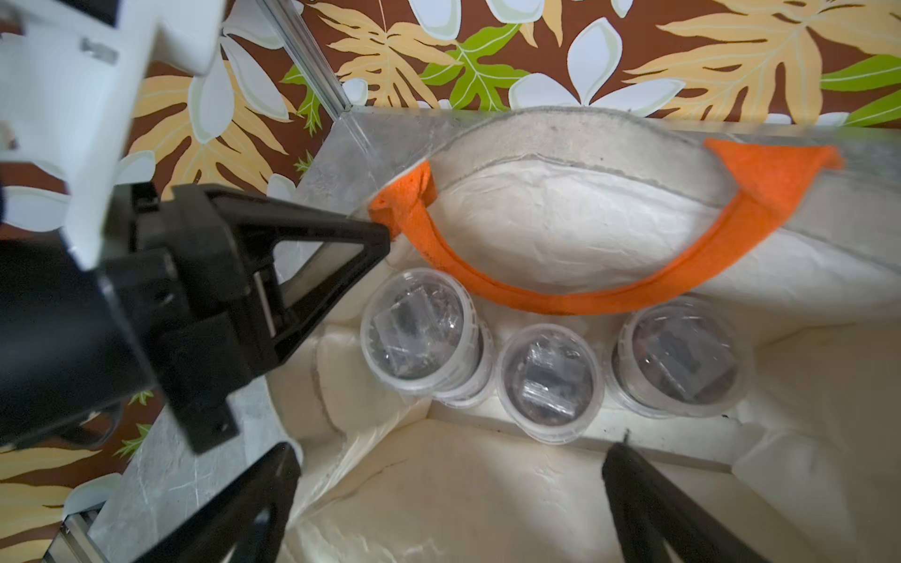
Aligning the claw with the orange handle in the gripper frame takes 10.6 cm to the right and 7.1 cm up.
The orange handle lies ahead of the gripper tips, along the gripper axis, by 4.5 cm.
